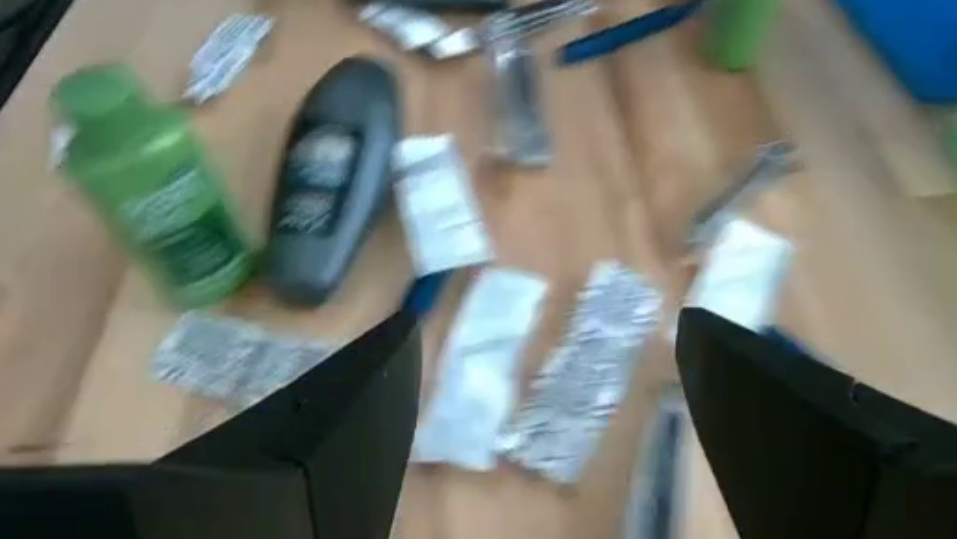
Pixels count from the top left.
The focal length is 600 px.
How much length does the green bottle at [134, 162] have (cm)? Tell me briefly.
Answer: Roughly 9.4 cm.
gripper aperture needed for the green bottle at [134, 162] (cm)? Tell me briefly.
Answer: Roughly 3.6 cm.
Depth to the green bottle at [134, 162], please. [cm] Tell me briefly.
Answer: Approximately 17.6 cm.
